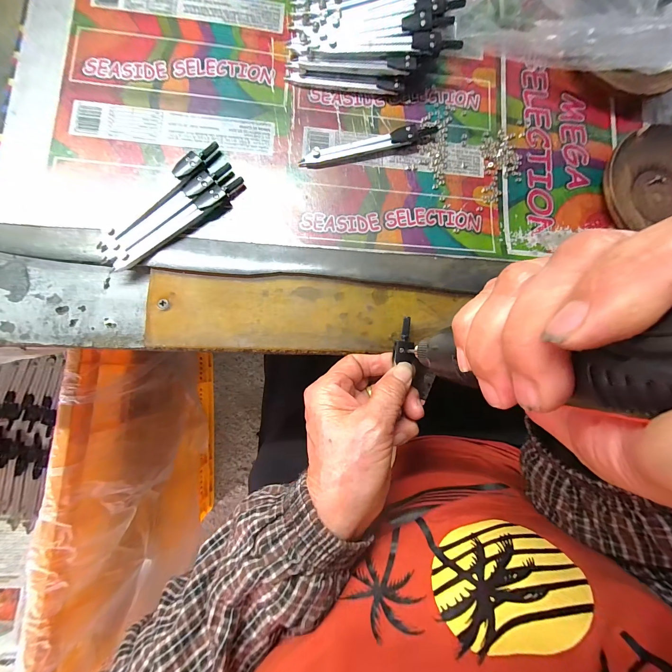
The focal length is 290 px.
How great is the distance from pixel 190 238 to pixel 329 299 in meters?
0.115

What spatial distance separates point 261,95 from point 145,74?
92 millimetres

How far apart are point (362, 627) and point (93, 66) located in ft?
1.422

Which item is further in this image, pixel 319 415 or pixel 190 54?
pixel 190 54

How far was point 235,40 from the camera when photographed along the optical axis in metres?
0.242

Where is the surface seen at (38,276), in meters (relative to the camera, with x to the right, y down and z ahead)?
(-0.218, -0.043, 0.212)

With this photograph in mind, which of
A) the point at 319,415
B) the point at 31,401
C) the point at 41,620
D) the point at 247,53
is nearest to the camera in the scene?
the point at 319,415

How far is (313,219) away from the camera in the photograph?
0.759ft

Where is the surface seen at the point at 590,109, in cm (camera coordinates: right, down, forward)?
(23.2, -20.6, 26.4)

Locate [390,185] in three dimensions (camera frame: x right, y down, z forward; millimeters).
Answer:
(45, -125, 240)

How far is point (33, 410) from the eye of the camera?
0.443 meters

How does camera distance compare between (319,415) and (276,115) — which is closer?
(319,415)

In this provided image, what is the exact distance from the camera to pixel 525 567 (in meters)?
0.161

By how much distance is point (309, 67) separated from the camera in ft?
0.777

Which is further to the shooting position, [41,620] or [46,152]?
[41,620]

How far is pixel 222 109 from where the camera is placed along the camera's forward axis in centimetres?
23.6

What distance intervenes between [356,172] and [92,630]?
1.898 ft

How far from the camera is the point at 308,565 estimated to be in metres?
0.159

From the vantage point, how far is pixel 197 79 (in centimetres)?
23.7

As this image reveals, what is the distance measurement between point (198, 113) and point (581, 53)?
32.6 centimetres

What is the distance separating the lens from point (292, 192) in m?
0.235

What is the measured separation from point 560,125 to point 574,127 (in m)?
0.013

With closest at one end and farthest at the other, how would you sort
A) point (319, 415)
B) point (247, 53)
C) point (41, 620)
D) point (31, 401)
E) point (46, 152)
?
point (319, 415), point (46, 152), point (247, 53), point (41, 620), point (31, 401)
